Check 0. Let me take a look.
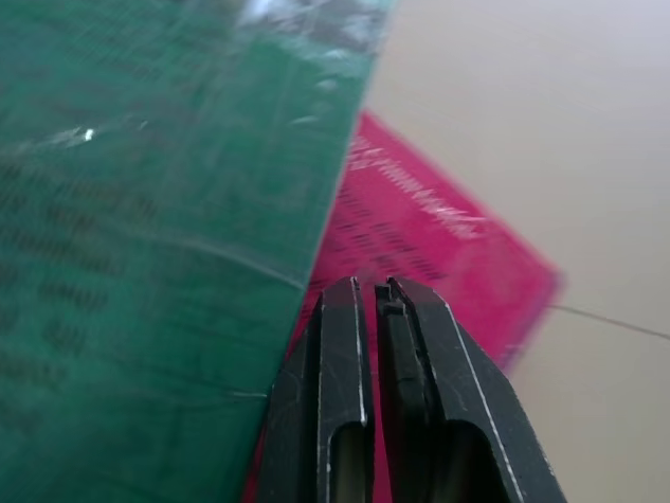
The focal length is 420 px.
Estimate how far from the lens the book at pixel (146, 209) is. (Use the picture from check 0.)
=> Measured from the camera, the book at pixel (146, 209) is 8.9 centimeters away.
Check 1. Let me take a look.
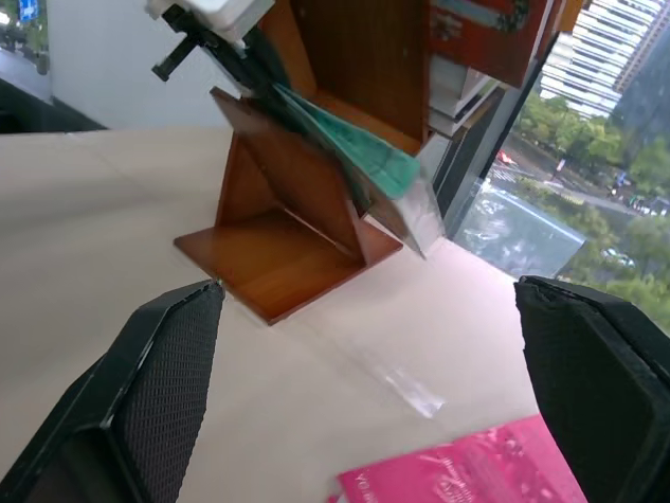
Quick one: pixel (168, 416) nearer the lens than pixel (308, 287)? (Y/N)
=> Y
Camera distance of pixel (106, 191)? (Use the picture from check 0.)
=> The camera's distance to pixel (106, 191) comes out to 9.1 centimeters.
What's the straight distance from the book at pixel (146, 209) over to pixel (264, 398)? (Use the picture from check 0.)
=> The distance from the book at pixel (146, 209) to pixel (264, 398) is 4.7 centimeters.
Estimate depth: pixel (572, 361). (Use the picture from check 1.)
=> Pixel (572, 361) sits 7.8 centimeters from the camera.
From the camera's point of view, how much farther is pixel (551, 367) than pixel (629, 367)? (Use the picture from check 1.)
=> The front-to-back separation from pixel (629, 367) back to pixel (551, 367) is 2.1 centimeters.
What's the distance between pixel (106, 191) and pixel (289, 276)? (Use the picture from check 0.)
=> A straight line from pixel (106, 191) to pixel (289, 276) would be 4.5 centimeters long.
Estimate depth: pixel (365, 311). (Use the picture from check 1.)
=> Relative to the camera, pixel (365, 311) sits at a depth of 45.6 centimeters.
